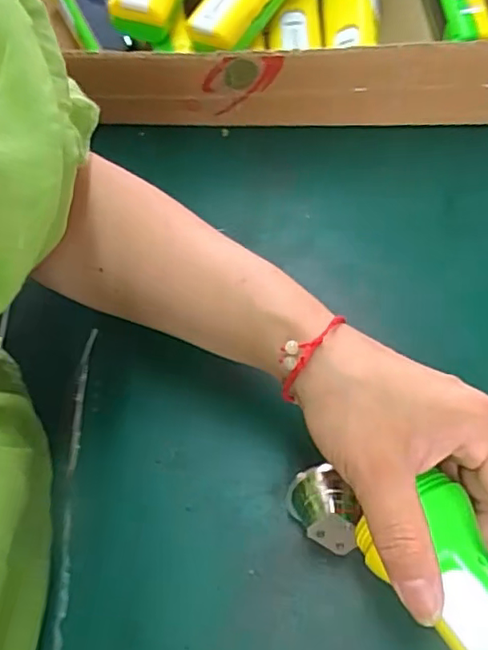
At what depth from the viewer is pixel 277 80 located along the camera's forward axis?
40.8 cm

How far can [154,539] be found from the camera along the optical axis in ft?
1.088

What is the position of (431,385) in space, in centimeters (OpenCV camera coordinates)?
(7.8, 2.5, 24.3)

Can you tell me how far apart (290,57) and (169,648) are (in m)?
0.356

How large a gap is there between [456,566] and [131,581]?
17.2 cm

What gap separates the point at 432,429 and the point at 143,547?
0.177 meters

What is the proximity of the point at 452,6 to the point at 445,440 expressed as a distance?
0.356 m

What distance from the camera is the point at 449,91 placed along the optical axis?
0.400 metres

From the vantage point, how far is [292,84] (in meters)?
0.411

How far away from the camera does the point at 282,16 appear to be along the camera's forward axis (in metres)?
0.443

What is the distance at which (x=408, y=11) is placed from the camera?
0.505 meters

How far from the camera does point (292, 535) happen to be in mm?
324

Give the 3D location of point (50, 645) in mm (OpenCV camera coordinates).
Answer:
(-95, 159, 312)

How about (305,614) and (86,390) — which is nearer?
(305,614)

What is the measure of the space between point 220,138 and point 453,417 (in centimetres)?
30.7

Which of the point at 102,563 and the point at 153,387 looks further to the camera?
the point at 153,387

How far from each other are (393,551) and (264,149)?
0.321m

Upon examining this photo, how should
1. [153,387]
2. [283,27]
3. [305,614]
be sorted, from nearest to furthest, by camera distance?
[305,614] → [153,387] → [283,27]

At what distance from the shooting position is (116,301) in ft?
1.064

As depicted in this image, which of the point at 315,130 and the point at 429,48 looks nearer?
the point at 429,48

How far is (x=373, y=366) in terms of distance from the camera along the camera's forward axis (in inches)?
9.65

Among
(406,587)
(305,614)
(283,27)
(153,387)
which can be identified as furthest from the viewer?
(283,27)

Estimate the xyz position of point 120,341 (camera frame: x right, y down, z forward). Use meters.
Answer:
(-0.079, 0.009, 0.387)
